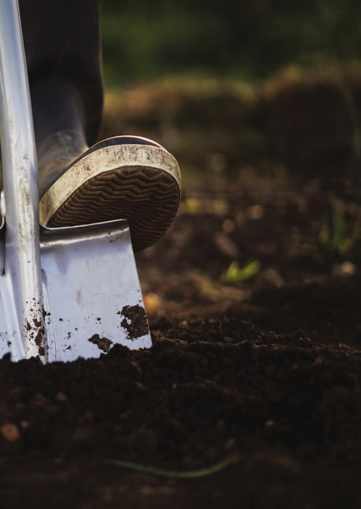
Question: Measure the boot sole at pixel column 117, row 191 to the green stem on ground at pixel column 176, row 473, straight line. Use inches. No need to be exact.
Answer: ~9 inches

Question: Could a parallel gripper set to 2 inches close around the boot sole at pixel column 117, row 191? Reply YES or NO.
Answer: NO

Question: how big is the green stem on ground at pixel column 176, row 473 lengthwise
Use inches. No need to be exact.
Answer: ~3 inches

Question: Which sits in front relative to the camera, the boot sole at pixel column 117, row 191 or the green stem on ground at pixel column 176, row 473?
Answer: the green stem on ground

